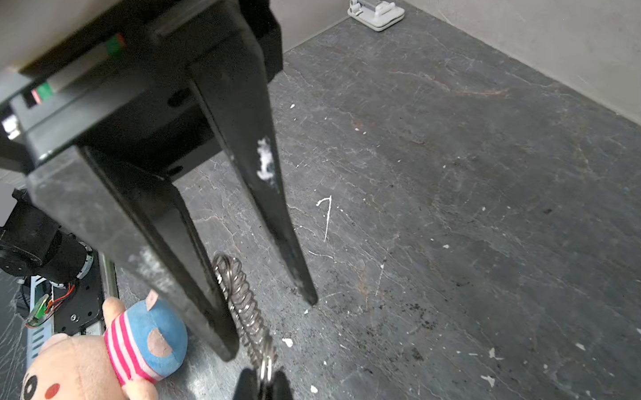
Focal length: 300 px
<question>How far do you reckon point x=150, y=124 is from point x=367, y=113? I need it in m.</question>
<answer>Around 0.467 meters.</answer>
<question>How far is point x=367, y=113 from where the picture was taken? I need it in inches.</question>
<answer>Somewhere near 20.6 inches.</answer>
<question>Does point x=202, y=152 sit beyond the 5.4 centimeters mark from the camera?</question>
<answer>yes</answer>
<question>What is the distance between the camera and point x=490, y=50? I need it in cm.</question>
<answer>Around 57.5 centimeters.</answer>
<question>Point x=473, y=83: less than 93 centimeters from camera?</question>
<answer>yes</answer>
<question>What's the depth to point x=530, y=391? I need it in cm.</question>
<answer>The depth is 31.1 centimeters.</answer>
